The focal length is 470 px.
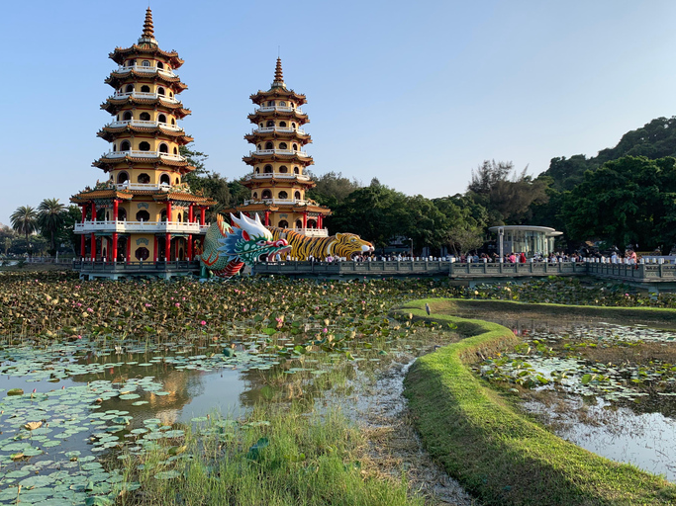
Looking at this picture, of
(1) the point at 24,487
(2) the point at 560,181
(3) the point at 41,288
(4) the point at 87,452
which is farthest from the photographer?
(2) the point at 560,181

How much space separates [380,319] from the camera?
615 inches

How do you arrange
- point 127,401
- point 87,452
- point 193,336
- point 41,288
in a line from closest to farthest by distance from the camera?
point 87,452 < point 127,401 < point 193,336 < point 41,288

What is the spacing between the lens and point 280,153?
126 ft

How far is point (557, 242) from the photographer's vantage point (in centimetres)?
4975

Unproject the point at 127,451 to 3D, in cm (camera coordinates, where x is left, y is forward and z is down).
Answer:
(255, 558, 240)

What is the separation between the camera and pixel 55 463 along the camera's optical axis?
522 cm

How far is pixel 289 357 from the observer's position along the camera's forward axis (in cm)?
1068

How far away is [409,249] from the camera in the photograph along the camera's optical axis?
51.7 meters

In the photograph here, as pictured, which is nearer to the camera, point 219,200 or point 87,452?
point 87,452

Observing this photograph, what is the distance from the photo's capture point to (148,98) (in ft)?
103

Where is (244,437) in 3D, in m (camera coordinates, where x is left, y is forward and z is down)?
(1.21, 6.01, 2.39)

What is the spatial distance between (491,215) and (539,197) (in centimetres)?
757

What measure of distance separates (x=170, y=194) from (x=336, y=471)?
93.8ft

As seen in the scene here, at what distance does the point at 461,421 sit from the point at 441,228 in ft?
127

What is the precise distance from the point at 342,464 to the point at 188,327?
879cm

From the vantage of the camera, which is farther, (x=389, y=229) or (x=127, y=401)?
(x=389, y=229)

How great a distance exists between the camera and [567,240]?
50.5m

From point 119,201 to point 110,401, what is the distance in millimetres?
26398

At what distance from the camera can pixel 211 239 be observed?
92.3ft

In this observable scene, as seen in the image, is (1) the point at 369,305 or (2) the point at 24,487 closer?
(2) the point at 24,487

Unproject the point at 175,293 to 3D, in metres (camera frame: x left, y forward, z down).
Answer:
(6.75, 19.24, 1.67)

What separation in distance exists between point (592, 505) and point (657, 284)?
22.5 metres
